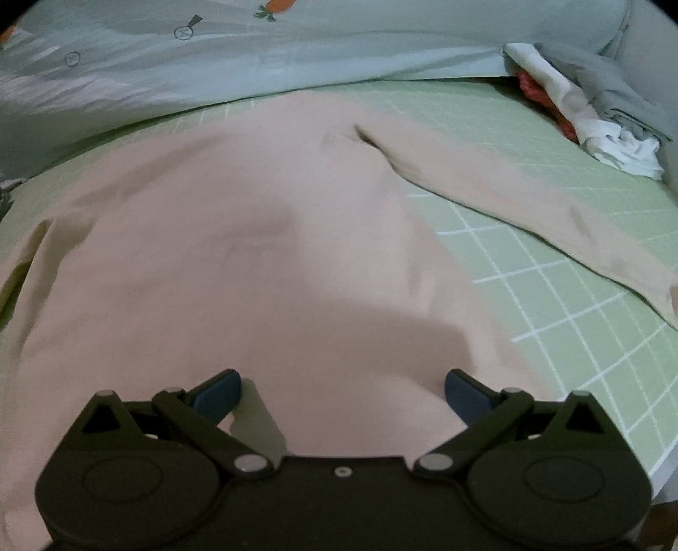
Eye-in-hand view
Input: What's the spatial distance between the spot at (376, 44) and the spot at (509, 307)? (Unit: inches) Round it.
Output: 18 inches.
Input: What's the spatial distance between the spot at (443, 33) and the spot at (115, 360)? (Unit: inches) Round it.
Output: 25 inches.
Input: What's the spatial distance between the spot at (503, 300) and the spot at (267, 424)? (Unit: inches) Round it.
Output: 6 inches.
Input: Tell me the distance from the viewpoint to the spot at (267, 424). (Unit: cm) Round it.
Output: 14 centimeters.
